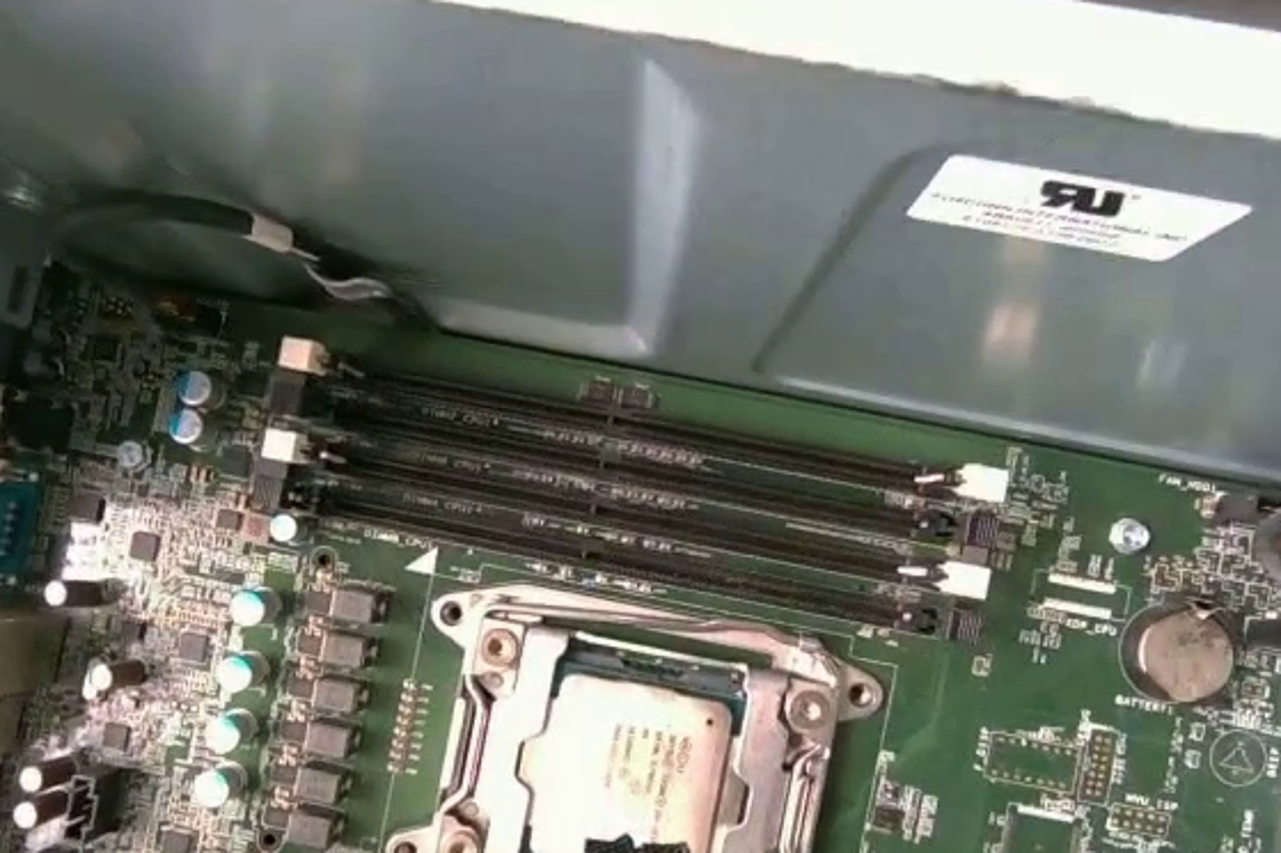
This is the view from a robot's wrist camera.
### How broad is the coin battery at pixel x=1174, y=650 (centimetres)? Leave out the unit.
2.3

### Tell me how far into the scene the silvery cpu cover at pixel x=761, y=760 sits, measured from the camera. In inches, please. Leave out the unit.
7.8

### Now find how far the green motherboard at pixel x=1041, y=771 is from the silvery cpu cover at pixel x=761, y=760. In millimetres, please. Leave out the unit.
64

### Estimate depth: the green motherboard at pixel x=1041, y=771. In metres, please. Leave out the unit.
0.202

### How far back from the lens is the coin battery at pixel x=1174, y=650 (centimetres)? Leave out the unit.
19.5

